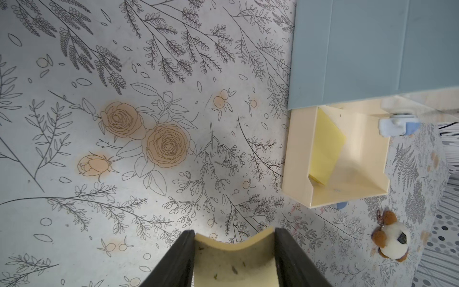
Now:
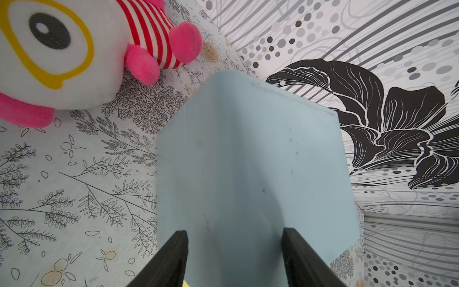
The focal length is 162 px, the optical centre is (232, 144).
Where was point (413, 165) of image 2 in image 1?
out of view
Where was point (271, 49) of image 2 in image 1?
out of view
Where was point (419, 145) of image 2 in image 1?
out of view
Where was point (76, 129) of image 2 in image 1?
out of view
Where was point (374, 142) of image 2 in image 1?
out of view
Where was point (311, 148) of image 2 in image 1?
out of view
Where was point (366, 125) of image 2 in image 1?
out of view
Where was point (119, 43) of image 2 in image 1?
out of view
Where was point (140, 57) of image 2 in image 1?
out of view
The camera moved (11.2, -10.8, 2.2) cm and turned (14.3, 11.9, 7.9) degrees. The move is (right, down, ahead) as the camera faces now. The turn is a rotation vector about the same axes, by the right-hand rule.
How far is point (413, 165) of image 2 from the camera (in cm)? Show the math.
Same point in image 1: out of view, so can't triangulate
Estimated depth ≈ 41.6 cm
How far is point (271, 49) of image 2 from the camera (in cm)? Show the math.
Same point in image 1: out of view, so can't triangulate
Estimated depth ≈ 33.0 cm
